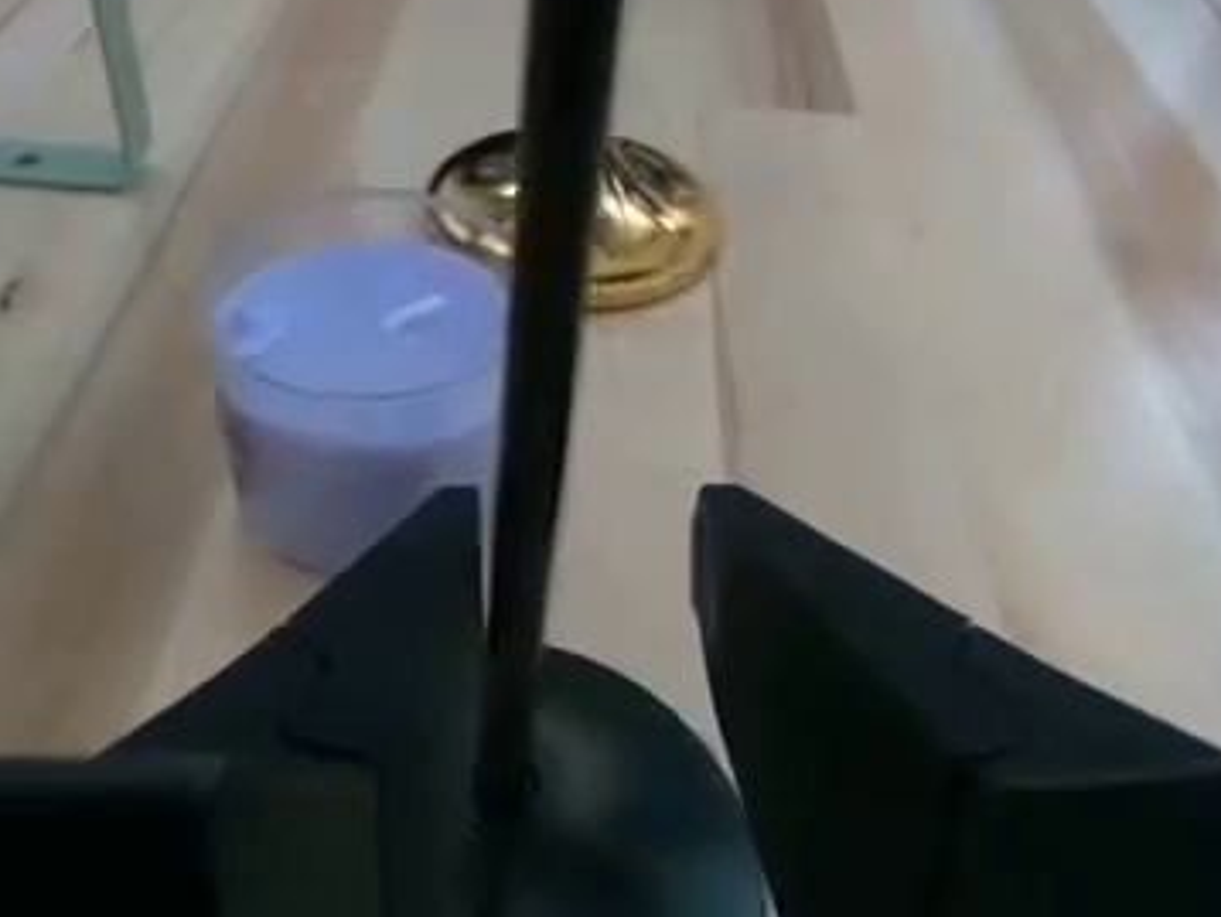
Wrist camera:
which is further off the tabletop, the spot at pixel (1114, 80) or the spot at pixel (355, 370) The one that's higher is the spot at pixel (355, 370).
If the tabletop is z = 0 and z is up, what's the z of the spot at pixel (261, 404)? Measured up from the tabletop, the spot at pixel (261, 404) is at 3.5 centimetres.
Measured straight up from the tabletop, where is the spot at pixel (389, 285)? Relative to the tabletop, the height of the spot at pixel (389, 285) is 3.8 centimetres.
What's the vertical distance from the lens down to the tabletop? The lens's height over the tabletop is 15.5 centimetres.
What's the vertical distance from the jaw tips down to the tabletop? The tool tip's height over the tabletop is 6.8 centimetres.
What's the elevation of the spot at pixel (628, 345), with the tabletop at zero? The spot at pixel (628, 345) is 0.0 centimetres above the tabletop.
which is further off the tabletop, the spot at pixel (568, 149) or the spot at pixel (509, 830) Of the spot at pixel (568, 149) and the spot at pixel (509, 830), the spot at pixel (568, 149) is higher.
